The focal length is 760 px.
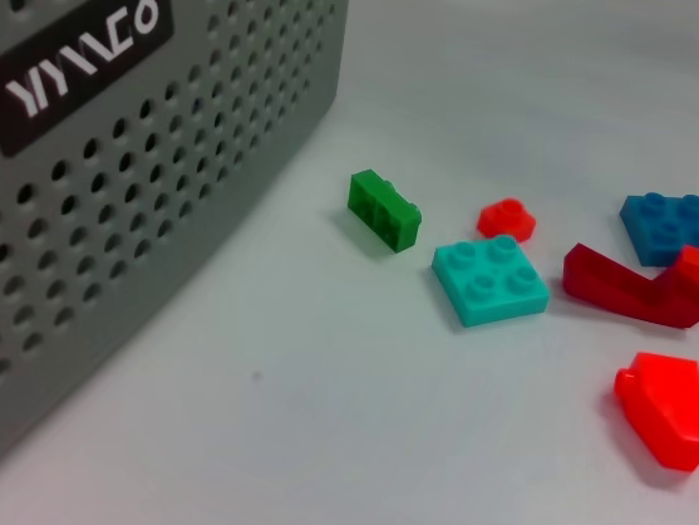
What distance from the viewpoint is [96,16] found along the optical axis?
0.17 meters

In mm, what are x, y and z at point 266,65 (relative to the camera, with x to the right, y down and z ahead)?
(-27, -63, 250)

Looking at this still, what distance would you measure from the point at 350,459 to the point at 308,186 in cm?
12.6

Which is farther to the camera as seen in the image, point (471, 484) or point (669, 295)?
point (669, 295)

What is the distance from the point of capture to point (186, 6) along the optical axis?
0.20 meters

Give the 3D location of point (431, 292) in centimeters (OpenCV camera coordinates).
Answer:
(2.9, 1.1, 27.5)

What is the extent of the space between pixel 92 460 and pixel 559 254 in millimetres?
182

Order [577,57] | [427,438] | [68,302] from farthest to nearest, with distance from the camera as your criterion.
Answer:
1. [577,57]
2. [427,438]
3. [68,302]

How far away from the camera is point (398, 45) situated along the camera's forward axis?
15.64 inches

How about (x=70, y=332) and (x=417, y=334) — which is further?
(x=417, y=334)

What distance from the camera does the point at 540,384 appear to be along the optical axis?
9.82 inches

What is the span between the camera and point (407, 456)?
8.91 inches

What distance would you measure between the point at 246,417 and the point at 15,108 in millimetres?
113

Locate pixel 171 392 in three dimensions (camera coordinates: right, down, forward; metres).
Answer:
(-0.055, 0.040, 0.236)

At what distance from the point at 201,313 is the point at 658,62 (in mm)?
286

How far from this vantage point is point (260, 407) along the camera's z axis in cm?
23.5

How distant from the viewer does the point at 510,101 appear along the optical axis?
36.9 cm

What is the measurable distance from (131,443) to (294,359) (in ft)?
0.18

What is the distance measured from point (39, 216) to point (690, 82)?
0.34 metres

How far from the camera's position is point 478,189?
1.049 feet

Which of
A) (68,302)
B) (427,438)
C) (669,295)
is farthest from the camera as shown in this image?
(669,295)

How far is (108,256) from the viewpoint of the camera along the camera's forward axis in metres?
0.21

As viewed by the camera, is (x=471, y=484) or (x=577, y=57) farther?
(x=577, y=57)
